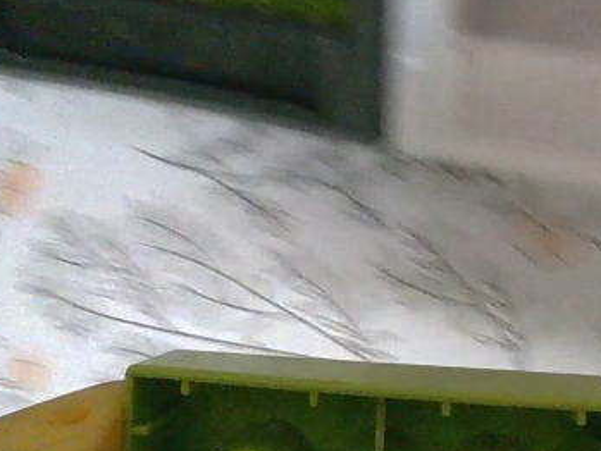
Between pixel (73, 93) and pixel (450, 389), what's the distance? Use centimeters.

17.2

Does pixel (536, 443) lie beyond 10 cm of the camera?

Nope.

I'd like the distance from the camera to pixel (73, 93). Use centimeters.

21.4

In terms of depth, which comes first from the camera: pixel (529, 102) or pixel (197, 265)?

pixel (529, 102)

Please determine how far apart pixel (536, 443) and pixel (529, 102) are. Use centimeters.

7.2

